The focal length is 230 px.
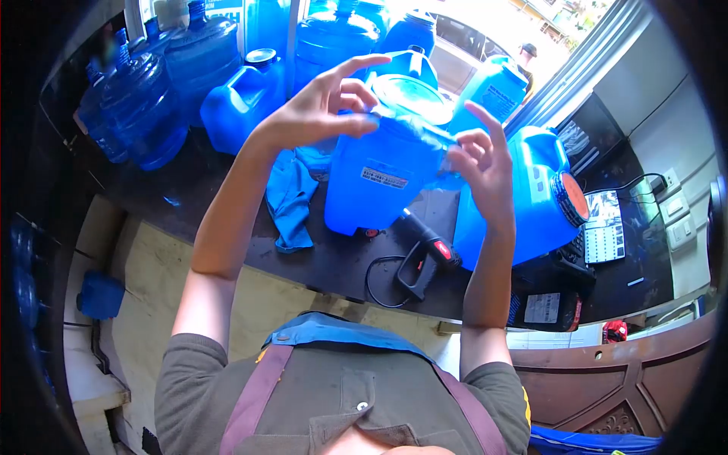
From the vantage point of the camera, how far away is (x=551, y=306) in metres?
0.561

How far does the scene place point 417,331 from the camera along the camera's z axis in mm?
1447

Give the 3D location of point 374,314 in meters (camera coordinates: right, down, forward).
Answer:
(0.031, 0.519, 1.431)

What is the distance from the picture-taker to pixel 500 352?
271 millimetres

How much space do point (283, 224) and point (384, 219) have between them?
0.266 m

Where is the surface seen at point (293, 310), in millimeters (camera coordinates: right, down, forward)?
(-476, 484, 1351)

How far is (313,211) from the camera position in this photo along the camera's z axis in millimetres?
636

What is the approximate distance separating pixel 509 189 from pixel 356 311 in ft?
4.281

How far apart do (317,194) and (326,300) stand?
2.988 feet

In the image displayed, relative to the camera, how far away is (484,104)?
0.694 metres

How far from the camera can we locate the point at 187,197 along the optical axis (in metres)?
0.804

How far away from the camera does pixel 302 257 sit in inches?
22.93

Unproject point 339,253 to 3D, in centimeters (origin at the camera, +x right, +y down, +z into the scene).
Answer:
(-7.9, 5.4, 61.8)

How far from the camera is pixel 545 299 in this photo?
0.601 m

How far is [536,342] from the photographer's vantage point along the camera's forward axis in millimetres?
1243

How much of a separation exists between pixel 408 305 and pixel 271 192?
0.488 metres
